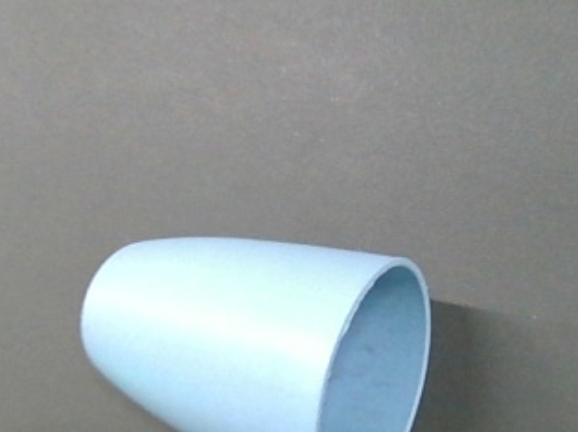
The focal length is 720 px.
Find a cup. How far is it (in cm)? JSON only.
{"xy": [277, 352], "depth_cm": 19.6}
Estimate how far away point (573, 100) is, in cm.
23.0
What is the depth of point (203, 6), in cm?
30.8
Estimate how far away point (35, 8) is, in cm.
36.0
